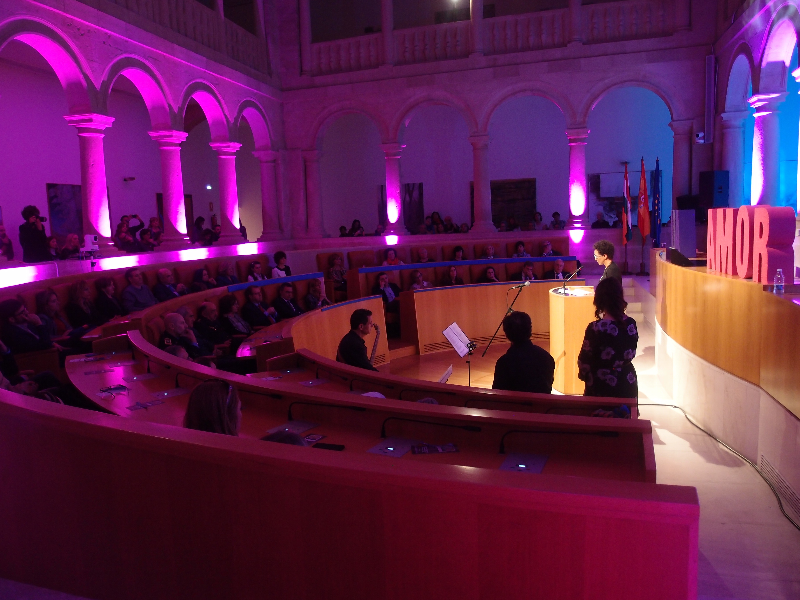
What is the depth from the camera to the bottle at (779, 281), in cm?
405.0
